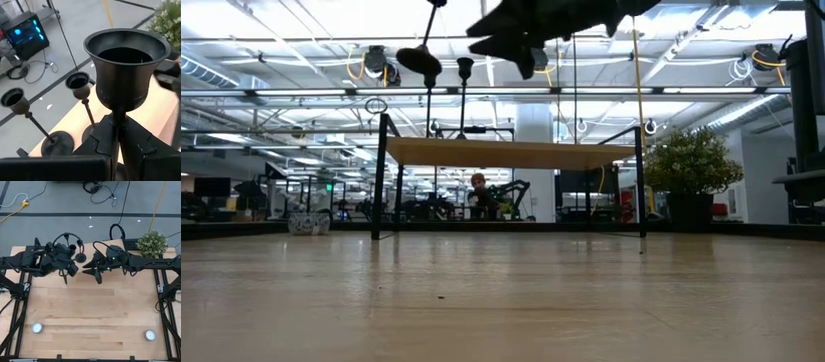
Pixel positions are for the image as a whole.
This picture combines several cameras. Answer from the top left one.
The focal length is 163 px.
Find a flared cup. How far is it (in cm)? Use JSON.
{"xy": [127, 68], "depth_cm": 6.7}
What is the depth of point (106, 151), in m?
0.061
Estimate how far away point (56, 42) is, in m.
2.522
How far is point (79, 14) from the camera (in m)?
3.030
